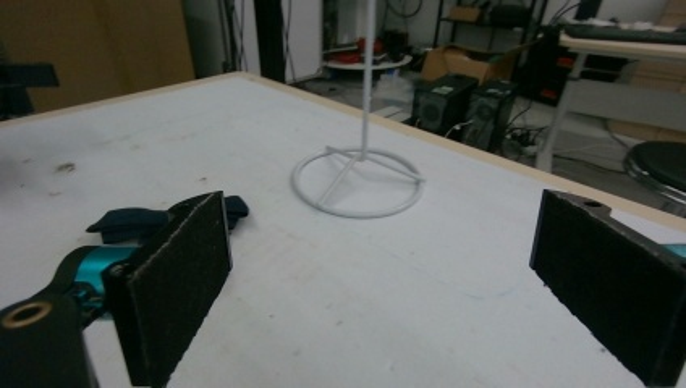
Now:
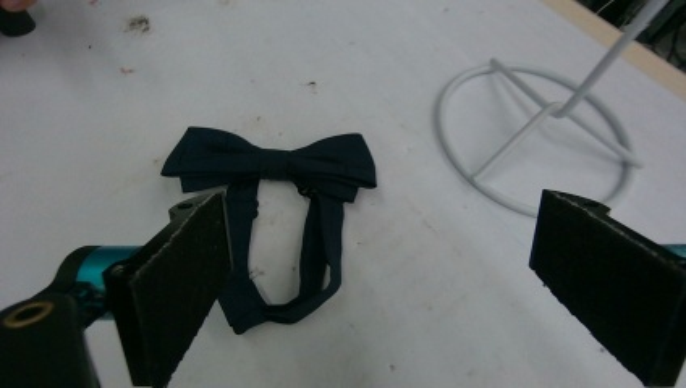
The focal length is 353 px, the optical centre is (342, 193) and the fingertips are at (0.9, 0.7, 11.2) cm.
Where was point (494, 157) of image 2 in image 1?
[327, 190]
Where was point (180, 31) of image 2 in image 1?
[100, 167]
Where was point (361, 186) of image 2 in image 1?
[239, 217]
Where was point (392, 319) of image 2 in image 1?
[269, 289]
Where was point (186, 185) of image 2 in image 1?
[107, 238]
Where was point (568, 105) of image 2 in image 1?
[364, 152]
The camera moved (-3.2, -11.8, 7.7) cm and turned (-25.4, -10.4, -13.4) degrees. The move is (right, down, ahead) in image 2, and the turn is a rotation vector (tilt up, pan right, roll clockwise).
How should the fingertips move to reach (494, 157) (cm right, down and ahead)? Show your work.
In image 1: (327, 190)
Lens distortion: small
With the camera's turn undone = (327, 190) rotated by (25.4, 10.4, 13.4) degrees = (415, 26)
Parallax in y = 26 - 157 = -131 px
Pixels from centre = 26 - 193 = -167 px
Depth = (focal length * move down - pixels from centre * move ahead) / parallax = (353 * (-11.8) - (-167) * 7.7) / (-131) = (-4165.4 - (-1285.9)) / (-131) = -2879.5 / (-131) = 22.0 cm
Right of the camera = (x - centre x) * depth / focal length = (494 - 342) * 22.0 / 353 = 9.5 cm
Down from the camera = (y - centre y) * depth / focal length = (157 - 193) * 22.0 / 353 = -2.2 cm
Offset = (right, down, depth) - fingertips = (9.5, -2.2, 22.0) - (0.9, 0.7, 11.2) = (8.6, -2.9, 10.8) cm
Between the fingers? no
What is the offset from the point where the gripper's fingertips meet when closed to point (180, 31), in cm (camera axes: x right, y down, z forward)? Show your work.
In image 1: (100, 167)
Lens distortion: small
With the camera's turn undone = (100, 167) rotated by (25.4, 10.4, 13.4) degrees = (185, -50)
Parallax in y = -50 - 31 = -81 px
Pixels from centre = -50 - 193 = -243 px
Depth = (focal length * move down - pixels from centre * move ahead) / parallax = (353 * (-11.8) - (-243) * 7.7) / (-81) = (-4165.4 - (-1871.1)) / (-81) = -2294.3 / (-81) = 28.3 cm
Right of the camera ~ -13.2 cm
Down from the camera ~ -13.2 cm
Offset = (right, down, depth) - fingertips = (-13.2, -13.2, 28.3) - (0.9, 0.7, 11.2) = (-14.1, -13.9, 17.1) cm
Between the fingers? no
